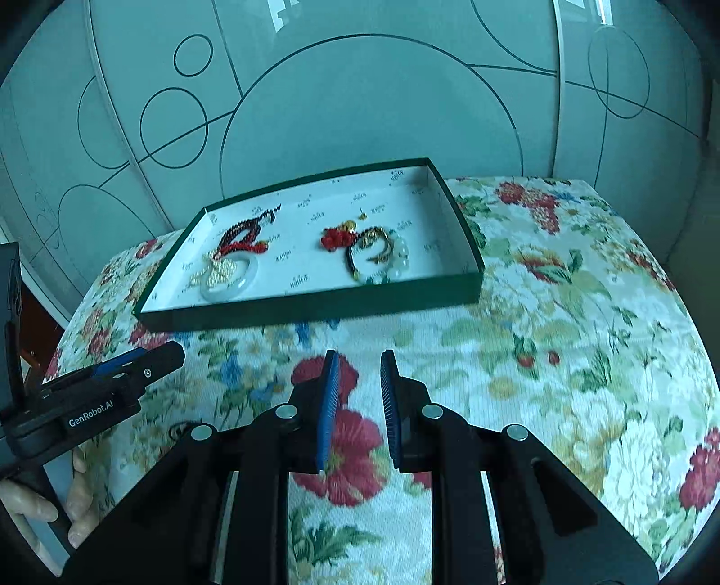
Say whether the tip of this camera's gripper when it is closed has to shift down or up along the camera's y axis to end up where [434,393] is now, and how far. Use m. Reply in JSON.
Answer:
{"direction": "down", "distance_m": 0.027}

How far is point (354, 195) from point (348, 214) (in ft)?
0.147

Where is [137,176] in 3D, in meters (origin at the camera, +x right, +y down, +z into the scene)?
(-0.429, -0.219, 0.372)

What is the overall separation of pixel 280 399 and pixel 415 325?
10.9 centimetres

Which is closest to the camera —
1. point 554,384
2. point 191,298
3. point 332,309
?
point 554,384

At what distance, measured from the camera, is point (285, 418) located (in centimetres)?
7.4

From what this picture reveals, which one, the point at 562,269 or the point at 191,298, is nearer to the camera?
the point at 562,269

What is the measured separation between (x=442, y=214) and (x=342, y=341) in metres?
0.170

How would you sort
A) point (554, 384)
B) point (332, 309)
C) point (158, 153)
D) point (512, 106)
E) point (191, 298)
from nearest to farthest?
point (554, 384) → point (332, 309) → point (191, 298) → point (512, 106) → point (158, 153)

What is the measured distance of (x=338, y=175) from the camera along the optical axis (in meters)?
0.334

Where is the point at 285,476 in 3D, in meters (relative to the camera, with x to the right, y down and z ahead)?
(-0.019, 0.046, 0.056)

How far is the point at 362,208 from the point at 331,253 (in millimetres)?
83

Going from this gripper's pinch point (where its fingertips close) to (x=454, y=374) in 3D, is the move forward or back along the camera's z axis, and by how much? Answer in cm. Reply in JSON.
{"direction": "forward", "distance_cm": 3.6}

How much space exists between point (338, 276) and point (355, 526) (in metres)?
0.196

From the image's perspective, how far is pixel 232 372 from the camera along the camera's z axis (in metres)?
0.195

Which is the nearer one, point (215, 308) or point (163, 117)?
point (215, 308)

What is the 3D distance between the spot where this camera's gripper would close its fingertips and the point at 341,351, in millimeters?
66

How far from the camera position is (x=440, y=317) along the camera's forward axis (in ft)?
0.645

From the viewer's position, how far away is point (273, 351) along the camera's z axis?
0.204 meters

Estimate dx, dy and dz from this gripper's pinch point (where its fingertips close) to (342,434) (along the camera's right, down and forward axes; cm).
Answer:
(-1.2, 5.0, 2.3)

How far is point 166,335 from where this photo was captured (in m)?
0.238

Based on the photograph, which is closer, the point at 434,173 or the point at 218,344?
the point at 218,344

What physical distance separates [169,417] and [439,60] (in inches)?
19.24

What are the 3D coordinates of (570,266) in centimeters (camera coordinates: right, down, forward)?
(19.5, -2.2, 20.2)

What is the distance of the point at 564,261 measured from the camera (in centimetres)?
20.8

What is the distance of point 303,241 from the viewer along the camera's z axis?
295mm

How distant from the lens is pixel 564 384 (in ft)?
0.457
